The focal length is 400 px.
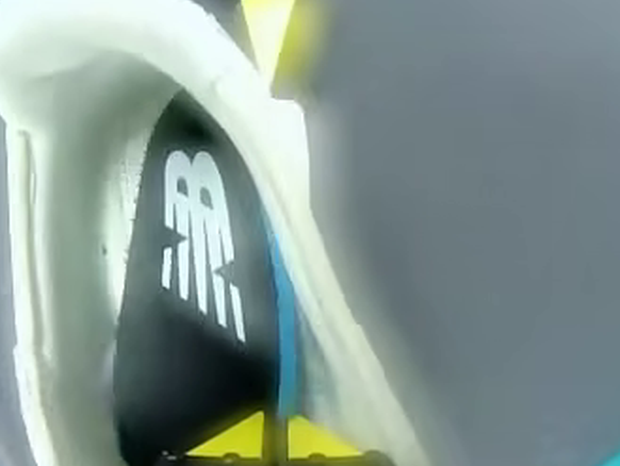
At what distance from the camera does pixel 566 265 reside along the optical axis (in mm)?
172

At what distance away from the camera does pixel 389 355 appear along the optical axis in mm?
169

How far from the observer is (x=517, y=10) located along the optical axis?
6.51 inches

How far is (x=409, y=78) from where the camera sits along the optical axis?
0.540ft

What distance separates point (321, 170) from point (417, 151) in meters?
0.043

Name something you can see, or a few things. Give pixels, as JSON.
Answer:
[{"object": "insole", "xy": [187, 283]}]

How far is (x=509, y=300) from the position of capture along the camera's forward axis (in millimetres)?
171

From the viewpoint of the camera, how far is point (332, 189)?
0.165 meters

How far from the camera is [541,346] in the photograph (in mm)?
173

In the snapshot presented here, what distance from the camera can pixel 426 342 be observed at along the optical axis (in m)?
0.170

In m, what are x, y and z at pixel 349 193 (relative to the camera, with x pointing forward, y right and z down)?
(0.165, 0.016, -0.017)

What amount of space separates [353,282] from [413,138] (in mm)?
67

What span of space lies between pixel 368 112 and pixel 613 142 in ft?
0.474

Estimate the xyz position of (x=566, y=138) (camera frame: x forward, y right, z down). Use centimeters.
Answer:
(16.9, 13.1, -5.1)

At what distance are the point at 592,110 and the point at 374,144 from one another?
0.131 metres
